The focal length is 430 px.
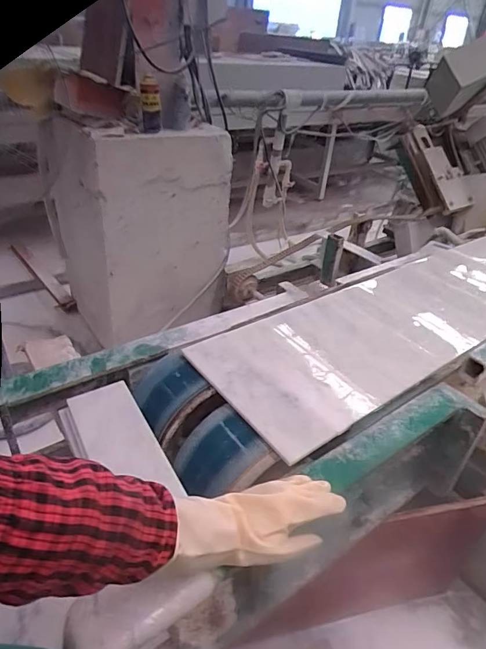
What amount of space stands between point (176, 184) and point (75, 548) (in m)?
1.44

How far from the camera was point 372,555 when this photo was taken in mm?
983

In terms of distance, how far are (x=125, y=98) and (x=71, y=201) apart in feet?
1.61

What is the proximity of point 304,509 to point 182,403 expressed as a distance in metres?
0.29

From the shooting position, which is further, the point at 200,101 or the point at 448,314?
the point at 200,101

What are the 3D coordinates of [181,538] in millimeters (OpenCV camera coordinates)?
(-61, 214, 430)

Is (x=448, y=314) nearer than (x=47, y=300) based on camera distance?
Yes

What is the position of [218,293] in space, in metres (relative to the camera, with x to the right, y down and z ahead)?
(-0.107, -0.138, 1.910)

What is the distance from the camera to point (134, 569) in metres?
0.39

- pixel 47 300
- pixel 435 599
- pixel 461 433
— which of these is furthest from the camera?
pixel 47 300

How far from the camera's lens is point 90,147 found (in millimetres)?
1396

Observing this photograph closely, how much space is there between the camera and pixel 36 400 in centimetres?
74.0

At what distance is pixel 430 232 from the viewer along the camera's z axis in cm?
148.0

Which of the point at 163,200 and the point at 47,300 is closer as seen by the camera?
the point at 163,200

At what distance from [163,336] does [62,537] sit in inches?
22.42

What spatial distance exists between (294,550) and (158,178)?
134.5 centimetres

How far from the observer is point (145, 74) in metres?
1.39

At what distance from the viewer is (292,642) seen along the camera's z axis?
105.1cm

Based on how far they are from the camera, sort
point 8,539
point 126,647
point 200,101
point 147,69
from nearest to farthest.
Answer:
1. point 8,539
2. point 126,647
3. point 147,69
4. point 200,101

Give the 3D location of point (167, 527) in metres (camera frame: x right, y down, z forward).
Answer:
(-0.071, 0.191, 0.404)

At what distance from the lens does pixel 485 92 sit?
1.38 m

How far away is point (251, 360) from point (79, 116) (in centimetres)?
118.2

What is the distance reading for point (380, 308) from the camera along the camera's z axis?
37.94 inches
